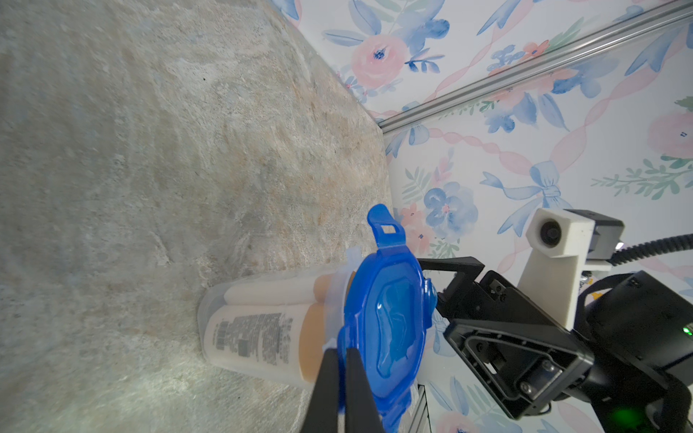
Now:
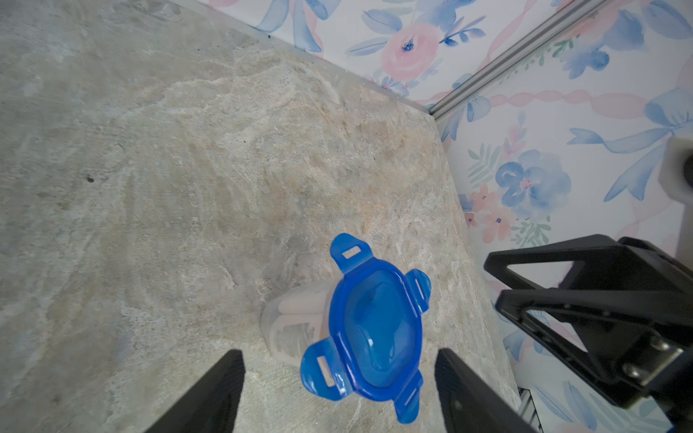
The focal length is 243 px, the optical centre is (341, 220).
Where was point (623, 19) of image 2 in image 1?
[526, 99]
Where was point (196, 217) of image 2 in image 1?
[122, 155]
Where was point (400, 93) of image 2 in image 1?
[358, 98]
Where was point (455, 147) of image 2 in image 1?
[395, 164]
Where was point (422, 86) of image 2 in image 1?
[379, 98]
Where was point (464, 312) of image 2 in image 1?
hidden
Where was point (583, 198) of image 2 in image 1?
[484, 228]
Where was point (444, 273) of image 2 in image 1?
hidden
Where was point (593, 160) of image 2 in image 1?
[494, 200]
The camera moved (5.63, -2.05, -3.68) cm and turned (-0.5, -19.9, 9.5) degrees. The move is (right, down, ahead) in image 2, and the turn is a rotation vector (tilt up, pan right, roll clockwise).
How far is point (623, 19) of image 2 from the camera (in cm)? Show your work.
Match in image 1: (526, 99)
Lens distortion: small, but non-square pixels can throw off triangulation
Depth ~ 45.5 cm
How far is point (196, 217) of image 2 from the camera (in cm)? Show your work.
Match in image 1: (122, 155)
Lens distortion: small
Without the rotation = (122, 155) rotated by (0.5, 19.9, -9.5) degrees = (236, 190)
Parallax in x = 236 - 196 = 40 px
Pixels from centre = 236 - 341 = -105 px
Depth = (focal length * move right - pixels from centre * move ahead) / parallax = (243 * 5.63 - (-105) * (-3.68)) / 40 = (1368.09 - 386.4) / 40 = 981.69 / 40 = 24.5 cm
